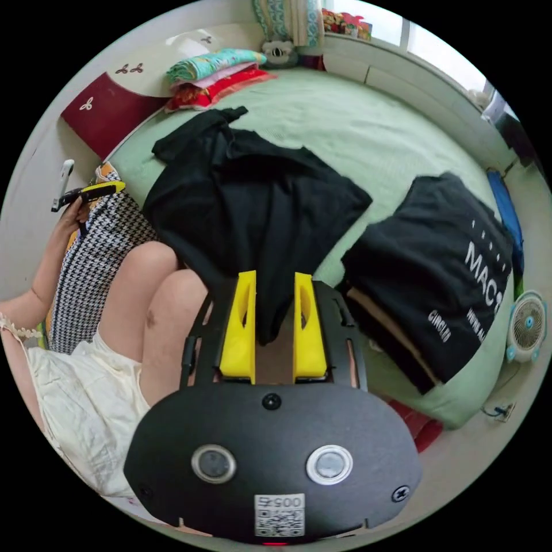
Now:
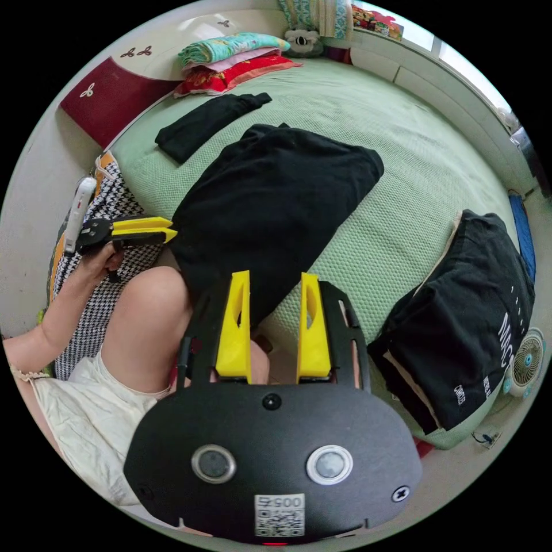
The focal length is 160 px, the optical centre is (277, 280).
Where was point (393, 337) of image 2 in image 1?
[346, 267]
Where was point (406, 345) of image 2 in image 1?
[358, 271]
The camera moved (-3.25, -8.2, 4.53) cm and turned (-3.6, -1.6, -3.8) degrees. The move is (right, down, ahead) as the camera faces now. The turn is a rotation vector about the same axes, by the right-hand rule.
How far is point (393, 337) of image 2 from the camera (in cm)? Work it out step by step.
In image 1: (346, 267)
Lens distortion: too large to triangulate
Depth by eye ≈ 13.8 cm
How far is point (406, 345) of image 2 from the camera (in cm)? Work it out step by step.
In image 1: (358, 271)
Lens distortion: too large to triangulate
Depth by eye ≈ 12.6 cm
